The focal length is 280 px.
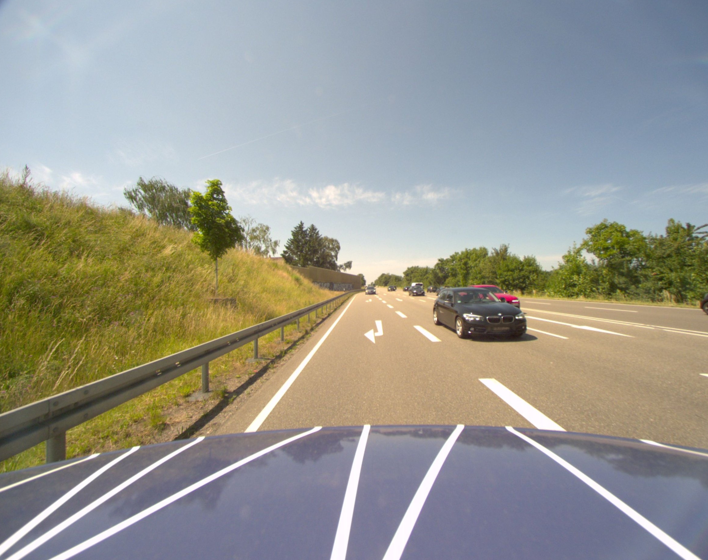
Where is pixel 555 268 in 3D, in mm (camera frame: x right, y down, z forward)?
(20925, -1204, 27702)

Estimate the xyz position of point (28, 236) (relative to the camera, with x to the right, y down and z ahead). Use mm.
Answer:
(-8509, -1114, 7723)

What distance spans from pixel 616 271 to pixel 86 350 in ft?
104

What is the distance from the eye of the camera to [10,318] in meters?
6.12

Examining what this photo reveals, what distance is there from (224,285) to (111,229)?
4825 mm

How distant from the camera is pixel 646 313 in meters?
12.4

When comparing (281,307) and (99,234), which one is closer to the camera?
(99,234)

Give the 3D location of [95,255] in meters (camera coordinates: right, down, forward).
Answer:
(-8.53, -0.78, 9.63)

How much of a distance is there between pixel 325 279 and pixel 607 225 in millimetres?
43910

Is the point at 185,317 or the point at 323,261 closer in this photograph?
the point at 185,317

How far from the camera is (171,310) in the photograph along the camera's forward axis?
344 inches

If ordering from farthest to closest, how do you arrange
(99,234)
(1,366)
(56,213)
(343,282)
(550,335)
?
1. (343,282)
2. (99,234)
3. (56,213)
4. (550,335)
5. (1,366)

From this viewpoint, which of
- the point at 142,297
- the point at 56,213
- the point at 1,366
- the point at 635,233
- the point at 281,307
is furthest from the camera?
the point at 635,233

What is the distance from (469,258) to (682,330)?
48991 mm

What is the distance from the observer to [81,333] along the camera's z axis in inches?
256

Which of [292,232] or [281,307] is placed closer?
[281,307]

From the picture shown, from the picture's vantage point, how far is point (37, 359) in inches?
218

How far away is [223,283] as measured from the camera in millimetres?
13633

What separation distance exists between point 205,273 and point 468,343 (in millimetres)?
12391

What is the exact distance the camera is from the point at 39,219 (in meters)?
9.13

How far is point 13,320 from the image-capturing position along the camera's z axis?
19.6ft

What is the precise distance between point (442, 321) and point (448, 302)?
4.06ft

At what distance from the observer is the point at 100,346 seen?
250 inches
